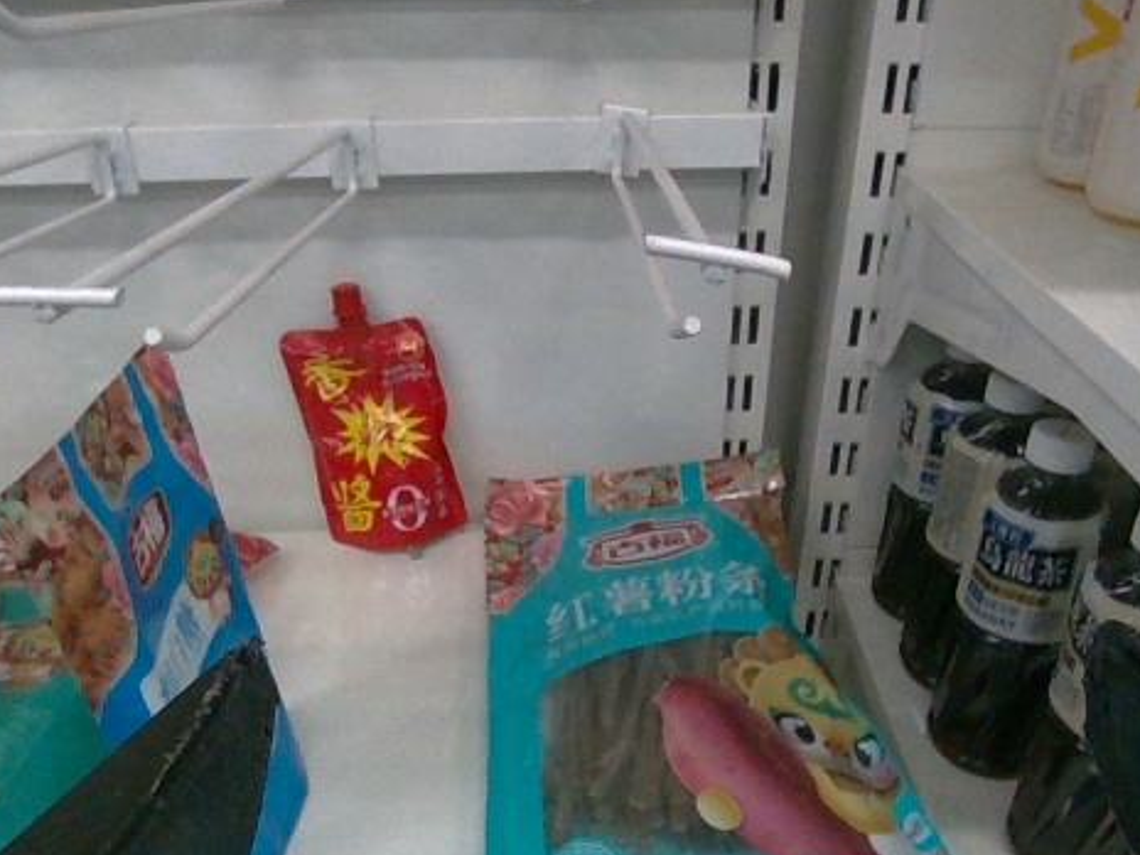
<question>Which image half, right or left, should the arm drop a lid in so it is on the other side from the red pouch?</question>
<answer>Right.</answer>
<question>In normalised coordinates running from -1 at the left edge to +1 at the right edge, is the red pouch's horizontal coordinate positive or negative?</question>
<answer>Negative.</answer>
